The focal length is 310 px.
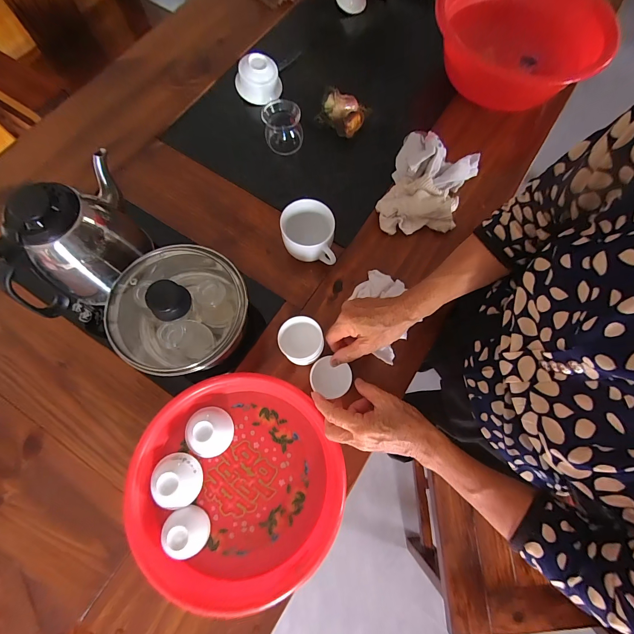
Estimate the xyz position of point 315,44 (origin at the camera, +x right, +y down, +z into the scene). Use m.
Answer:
(-0.002, -0.590, 0.692)

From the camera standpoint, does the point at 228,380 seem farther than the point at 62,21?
No

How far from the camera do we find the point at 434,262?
49.0 cm

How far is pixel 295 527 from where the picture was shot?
0.383 m

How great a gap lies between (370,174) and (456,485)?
49.6 cm

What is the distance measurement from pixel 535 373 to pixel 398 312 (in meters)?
0.143

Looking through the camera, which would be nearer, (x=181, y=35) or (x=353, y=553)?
(x=181, y=35)

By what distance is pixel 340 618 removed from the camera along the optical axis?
92.6cm

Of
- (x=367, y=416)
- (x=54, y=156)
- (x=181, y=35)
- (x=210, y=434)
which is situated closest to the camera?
(x=367, y=416)

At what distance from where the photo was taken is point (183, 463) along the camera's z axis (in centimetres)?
38.5

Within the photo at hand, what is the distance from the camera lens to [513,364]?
0.962 ft

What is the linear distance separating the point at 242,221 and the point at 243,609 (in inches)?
19.97

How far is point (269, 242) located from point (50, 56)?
117.4 cm

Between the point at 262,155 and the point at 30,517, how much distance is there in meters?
0.615

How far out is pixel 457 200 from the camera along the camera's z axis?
1.710 ft

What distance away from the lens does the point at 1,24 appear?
3.358 feet

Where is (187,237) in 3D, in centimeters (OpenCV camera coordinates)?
(-20.5, -12.6, 50.8)

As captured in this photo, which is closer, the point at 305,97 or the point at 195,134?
the point at 195,134

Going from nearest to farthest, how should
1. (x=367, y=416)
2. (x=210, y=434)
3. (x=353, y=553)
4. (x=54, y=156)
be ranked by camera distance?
(x=367, y=416), (x=210, y=434), (x=54, y=156), (x=353, y=553)

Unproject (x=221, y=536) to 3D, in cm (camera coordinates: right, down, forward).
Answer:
(-11.5, 26.8, 37.9)

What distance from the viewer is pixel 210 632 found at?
0.355 meters

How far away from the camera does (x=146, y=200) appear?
1.712 feet

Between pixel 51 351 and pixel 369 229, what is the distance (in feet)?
1.644
